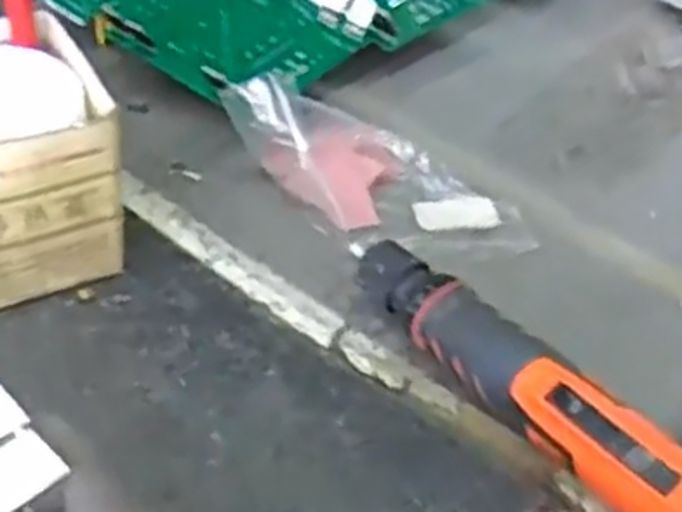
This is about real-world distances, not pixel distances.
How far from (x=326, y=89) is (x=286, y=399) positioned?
307mm

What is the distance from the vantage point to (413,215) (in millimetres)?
674

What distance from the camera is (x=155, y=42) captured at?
746 mm

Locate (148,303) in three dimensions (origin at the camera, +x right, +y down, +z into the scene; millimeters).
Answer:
(-109, 27, 583)

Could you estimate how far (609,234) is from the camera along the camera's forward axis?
2.247 feet

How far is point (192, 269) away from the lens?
2.007ft

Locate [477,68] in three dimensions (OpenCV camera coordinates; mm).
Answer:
(98, -139, 830)

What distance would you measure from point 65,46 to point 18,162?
0.095 m

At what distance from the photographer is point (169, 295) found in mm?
590

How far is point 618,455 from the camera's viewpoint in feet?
1.587

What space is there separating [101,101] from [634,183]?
14.19 inches

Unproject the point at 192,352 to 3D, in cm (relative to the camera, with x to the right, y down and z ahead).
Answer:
(-8.0, 5.2, 55.7)

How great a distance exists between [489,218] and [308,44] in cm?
19.9

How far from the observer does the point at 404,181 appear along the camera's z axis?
2.248 feet

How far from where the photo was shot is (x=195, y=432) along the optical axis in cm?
51.7

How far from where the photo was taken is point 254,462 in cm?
51.0
